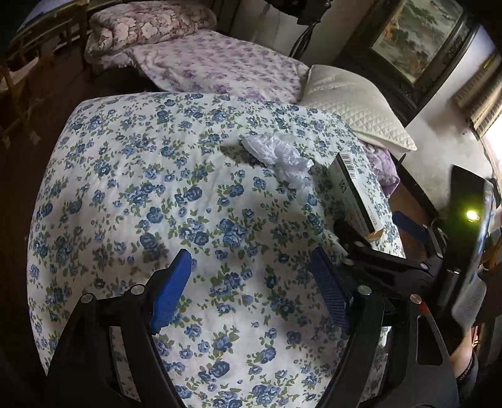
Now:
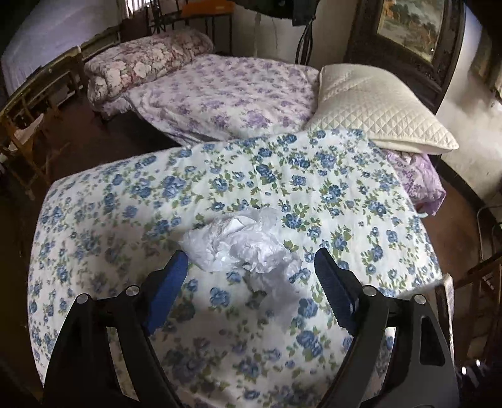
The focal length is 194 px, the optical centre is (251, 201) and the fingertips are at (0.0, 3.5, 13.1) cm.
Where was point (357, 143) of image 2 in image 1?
[337, 123]
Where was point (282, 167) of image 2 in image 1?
[291, 123]
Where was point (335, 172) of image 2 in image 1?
[323, 134]
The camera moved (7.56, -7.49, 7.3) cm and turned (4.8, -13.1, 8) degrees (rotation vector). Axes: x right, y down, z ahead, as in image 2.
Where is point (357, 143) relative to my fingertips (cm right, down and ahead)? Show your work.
Same point in image 1: (337, 123)
Lens distortion: too large to triangulate
Estimated depth ≈ 22.5 cm
Right of the camera ≈ 14.3 cm
Down from the camera ≈ -7.7 cm
Offset = (right, down, depth) - fingertips = (14.3, -7.7, 22.5) - (0.0, 3.5, 13.1) = (14.3, -11.2, 9.4) cm
Is that point where the fingertips would close? no
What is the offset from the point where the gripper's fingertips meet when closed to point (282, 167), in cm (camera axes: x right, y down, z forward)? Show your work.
Same point in image 1: (291, 123)
Lens distortion: small
Without the rotation = (291, 123) rotated by (-4.8, 13.1, -8) degrees = (327, 129)
Disparity in x = 327 - 282 = 45 px
Pixels from centre = 327 - 251 = 76 px
Depth = (focal length × move right - pixels from centre × move ahead) / disparity = (194 × 7.56 - 76 × 7.3) / 45 = (1466.64 - 554.8) / 45 = 911.84 / 45 = 20.3 cm
Right of the camera ≈ 3.4 cm
Down from the camera ≈ -3.6 cm
Offset = (right, down, depth) - fingertips = (3.4, -3.6, 20.3) - (0.0, 3.5, 13.1) = (3.4, -7.1, 7.2) cm
Is that point where the fingertips would close? no
